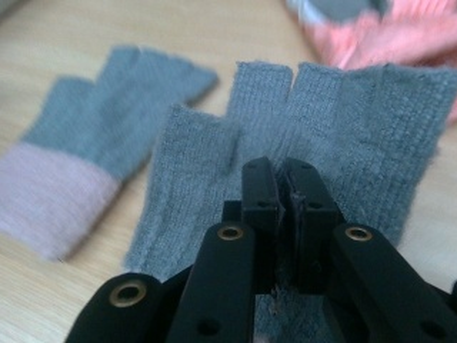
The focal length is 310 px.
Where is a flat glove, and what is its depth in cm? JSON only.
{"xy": [77, 165], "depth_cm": 16.9}
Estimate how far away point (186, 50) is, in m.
0.242
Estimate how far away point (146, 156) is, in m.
0.184
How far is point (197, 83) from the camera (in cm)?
21.0
